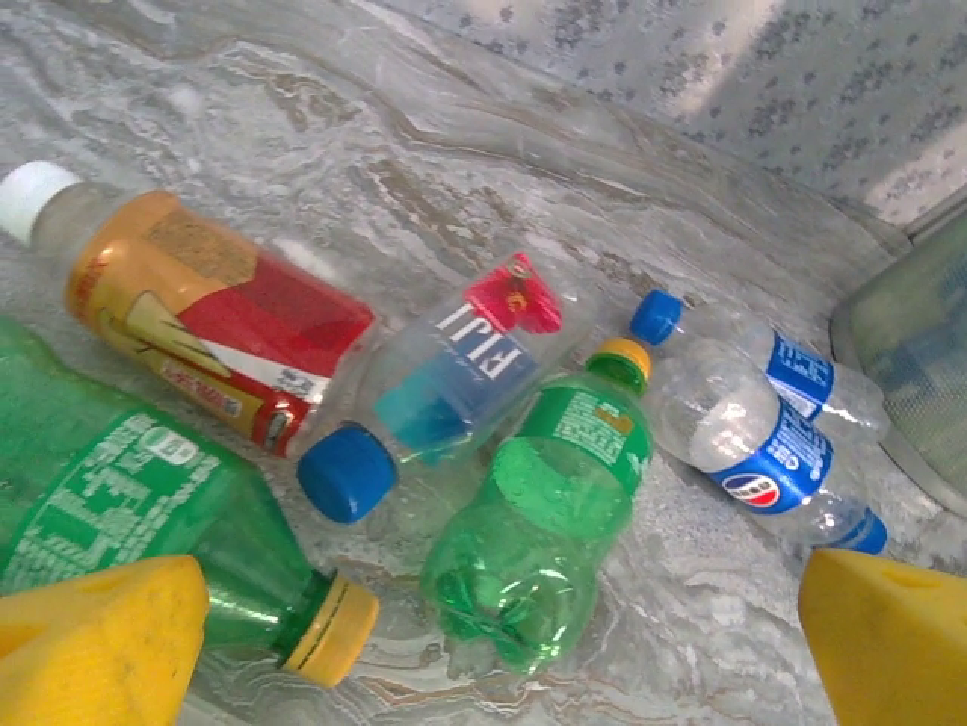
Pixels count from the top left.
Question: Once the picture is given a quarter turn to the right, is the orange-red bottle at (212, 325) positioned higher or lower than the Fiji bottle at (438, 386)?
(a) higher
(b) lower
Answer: a

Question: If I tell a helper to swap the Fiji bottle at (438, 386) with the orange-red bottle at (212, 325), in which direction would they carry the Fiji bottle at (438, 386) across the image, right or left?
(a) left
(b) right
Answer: a

